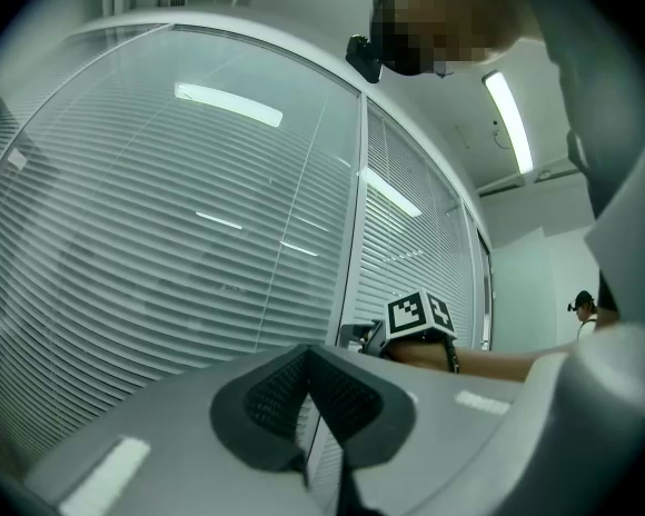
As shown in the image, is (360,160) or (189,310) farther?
(360,160)

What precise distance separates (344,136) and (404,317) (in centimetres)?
61.1

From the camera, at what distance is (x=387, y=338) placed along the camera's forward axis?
206 millimetres

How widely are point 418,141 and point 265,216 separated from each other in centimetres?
116.2

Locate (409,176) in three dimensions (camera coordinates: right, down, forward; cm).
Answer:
(42.5, -39.7, 73.3)

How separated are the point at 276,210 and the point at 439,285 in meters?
0.730

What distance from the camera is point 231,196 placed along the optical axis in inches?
11.87

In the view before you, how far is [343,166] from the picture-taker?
488 millimetres

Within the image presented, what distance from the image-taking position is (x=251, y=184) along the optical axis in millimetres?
328

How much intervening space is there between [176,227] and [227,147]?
21.7 centimetres

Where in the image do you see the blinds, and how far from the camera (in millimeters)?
(155,260), 207 millimeters

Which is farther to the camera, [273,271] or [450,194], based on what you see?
[450,194]

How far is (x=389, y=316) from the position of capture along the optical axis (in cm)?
22.8

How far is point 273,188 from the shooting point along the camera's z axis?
1.158ft

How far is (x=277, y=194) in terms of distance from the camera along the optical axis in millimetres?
356

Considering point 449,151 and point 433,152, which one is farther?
point 449,151

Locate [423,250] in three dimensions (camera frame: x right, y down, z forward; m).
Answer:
(0.410, -0.032, 0.636)

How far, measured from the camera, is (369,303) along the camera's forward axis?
0.437 metres
